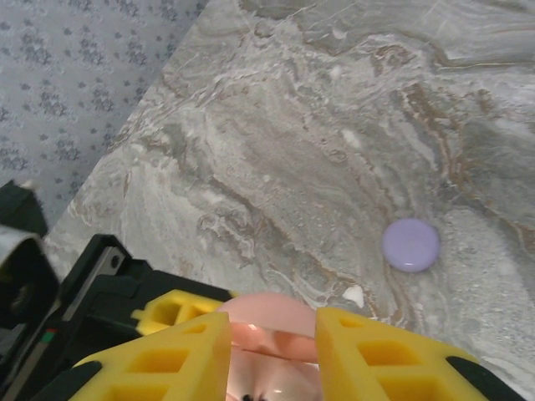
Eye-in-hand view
Suppose the picture is spun 180°: on which side of the lilac round disc does the pink lid land, left or right?

right

To bring the lilac round disc toward the pink lid, should the gripper drag it leftward in the image?

yes

In a depth map from this camera where larger values mean farther, would the lilac round disc have a larger value than the pink lid?

yes

